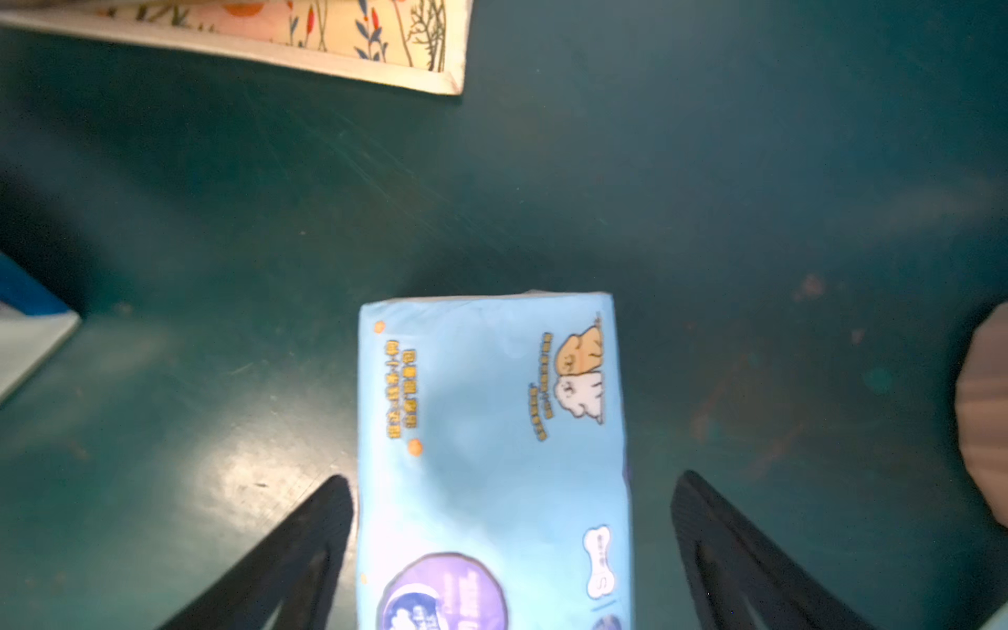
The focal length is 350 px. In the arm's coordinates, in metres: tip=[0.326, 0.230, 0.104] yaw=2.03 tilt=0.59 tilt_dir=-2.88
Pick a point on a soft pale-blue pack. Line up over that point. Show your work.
Soft pale-blue pack: at (491, 436)
Where the gripper would land: (495, 475)
Error right in the image ≈ -0.002 m
Error up in the image ≈ 0.012 m
Image right, in the arm's axes = (cos(yaw), sin(yaw)) = (cos(2.03), sin(2.03)) = (-0.443, 0.896)
Image up, in the arm's axes = (-sin(yaw), cos(yaw)) = (-0.896, -0.443)
Move = error right · image right + error up · image up = -0.002 · (-0.443, 0.896) + 0.012 · (-0.896, -0.443) = (-0.010, -0.007) m
Goal = tip + move = (0.326, 0.230) + (-0.010, -0.007) = (0.316, 0.223) m
Distance to move = √((-0.010)² + (-0.007)²) = 0.012 m
Lined up to begin with (within 0.02 m)? 0.012 < 0.02, so yes
